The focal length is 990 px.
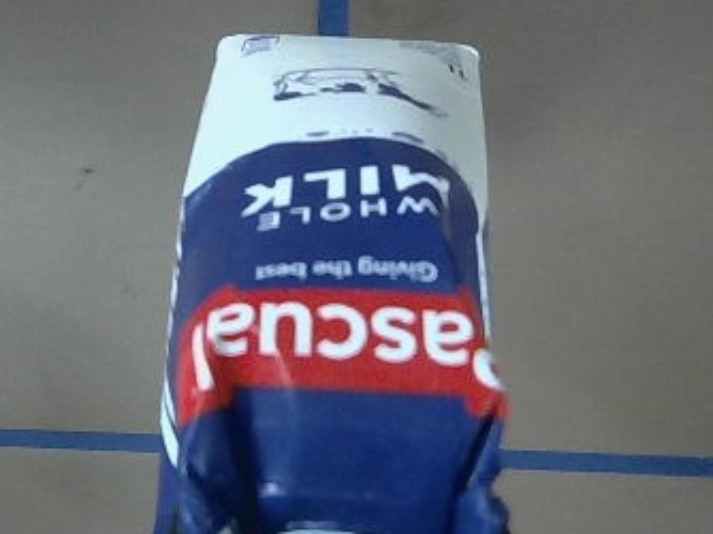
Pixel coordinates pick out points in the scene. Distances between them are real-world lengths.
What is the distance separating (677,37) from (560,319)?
11.4 cm

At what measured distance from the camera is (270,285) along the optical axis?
0.476 feet

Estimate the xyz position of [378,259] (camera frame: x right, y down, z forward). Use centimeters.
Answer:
(0.3, -0.1, 14.8)

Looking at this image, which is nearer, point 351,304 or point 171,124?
point 351,304

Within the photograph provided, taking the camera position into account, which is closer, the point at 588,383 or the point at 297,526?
the point at 297,526

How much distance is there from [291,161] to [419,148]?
23 mm

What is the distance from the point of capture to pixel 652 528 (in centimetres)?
44.1

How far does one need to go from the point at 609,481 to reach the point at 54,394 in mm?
234

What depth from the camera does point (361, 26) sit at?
0.33 meters

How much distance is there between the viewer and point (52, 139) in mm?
357

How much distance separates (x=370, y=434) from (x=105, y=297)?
0.28 m

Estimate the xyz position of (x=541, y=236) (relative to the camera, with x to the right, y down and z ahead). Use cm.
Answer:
(6.7, -1.2, 37.2)

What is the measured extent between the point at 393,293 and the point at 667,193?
244 millimetres

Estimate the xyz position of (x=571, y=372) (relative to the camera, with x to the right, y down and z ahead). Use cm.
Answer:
(8.3, 4.1, 40.3)

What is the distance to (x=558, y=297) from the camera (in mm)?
385

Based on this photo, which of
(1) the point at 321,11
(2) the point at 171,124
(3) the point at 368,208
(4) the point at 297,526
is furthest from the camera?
(2) the point at 171,124

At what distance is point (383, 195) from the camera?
16.0 cm

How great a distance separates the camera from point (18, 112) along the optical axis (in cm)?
35.2

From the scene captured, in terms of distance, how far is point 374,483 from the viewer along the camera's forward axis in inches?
5.35

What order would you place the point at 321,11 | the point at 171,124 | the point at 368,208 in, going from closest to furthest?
the point at 368,208 < the point at 321,11 < the point at 171,124

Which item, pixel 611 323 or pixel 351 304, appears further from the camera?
pixel 611 323

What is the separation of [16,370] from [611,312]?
0.791 feet

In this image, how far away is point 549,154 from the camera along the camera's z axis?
356mm
